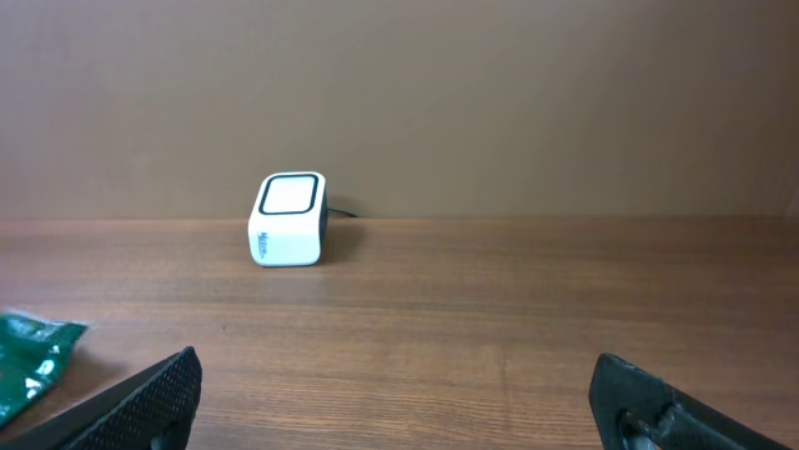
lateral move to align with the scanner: 13.8 centimetres to the left
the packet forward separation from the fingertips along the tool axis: 19.0 centimetres
